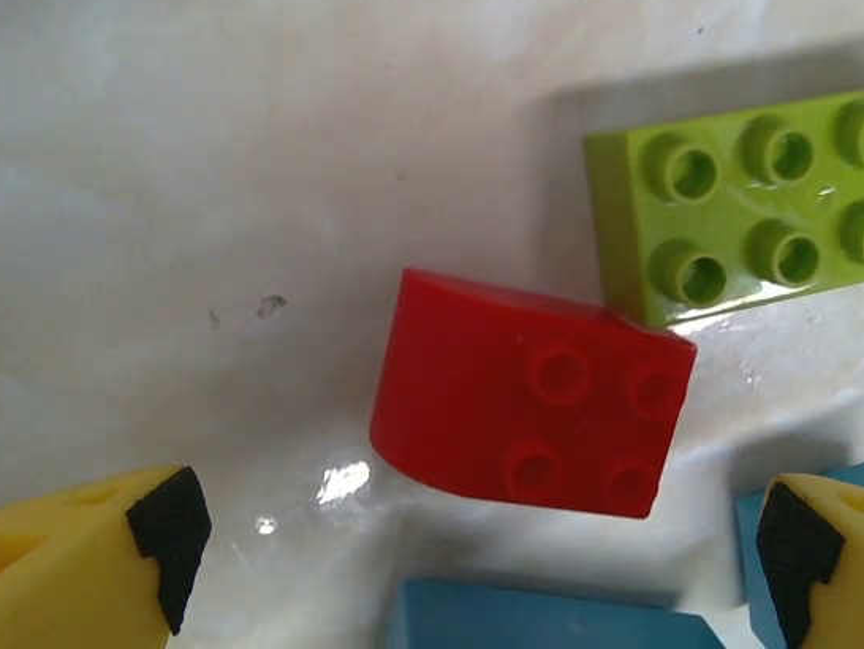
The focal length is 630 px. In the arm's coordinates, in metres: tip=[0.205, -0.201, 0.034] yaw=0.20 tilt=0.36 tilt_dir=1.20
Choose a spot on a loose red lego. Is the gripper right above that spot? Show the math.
Loose red lego: pixel (526, 404)
Spot straight below the gripper: (476, 491)
Gap right in the image ≈ 0.008 m
Gap up in the image ≈ 0.014 m
Image right, in the arm's axes = (cos(yaw), sin(yaw)) = (cos(0.20), sin(0.20)) = (0.980, 0.199)
Image up, in the arm's axes = (-sin(yaw), cos(yaw)) = (-0.199, 0.980)
Move = gap right × image right + gap up × image up = 0.008 × (0.980, 0.199) + 0.014 × (-0.199, 0.980) = (0.005, 0.015) m
New position = tip + move = (0.205, -0.201) + (0.005, 0.015) = (0.210, -0.186) m
Distance to move = √(0.005² + 0.015²) = 0.016 m
Lined up (within 0.02 m)? 0.016 < 0.02, so yes
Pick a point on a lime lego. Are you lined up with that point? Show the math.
Lime lego: pixel (795, 198)
Spot straight below the gripper: (476, 491)
Gap right in the image ≈ 0.052 m
Gap up in the image ≈ 0.045 m
Image right, in the arm's axes = (cos(yaw), sin(yaw)) = (cos(0.20), sin(0.20)) = (0.980, 0.199)
Image up, in the arm's axes = (-sin(yaw), cos(yaw)) = (-0.199, 0.980)
Move = gap right × image right + gap up × image up = 0.052 × (0.980, 0.199) + 0.045 × (-0.199, 0.980) = (0.042, 0.054) m
New position = tip + move = (0.205, -0.201) + (0.042, 0.054) = (0.247, -0.147) m
Distance to move = √(0.042² + 0.054²) = 0.068 m
Lined up (within 0.02 m)? 0.068 ≥ 0.02, so no
